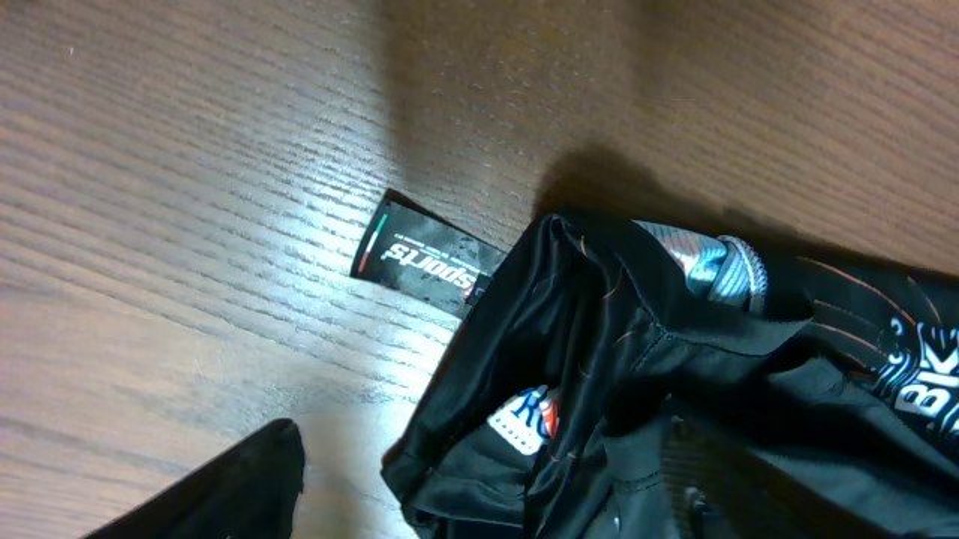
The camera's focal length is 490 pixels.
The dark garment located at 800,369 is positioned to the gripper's right.
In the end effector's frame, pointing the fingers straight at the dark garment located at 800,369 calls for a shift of 11.3 cm to the right and 3.5 cm down.
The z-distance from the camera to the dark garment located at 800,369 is 17.1 cm.
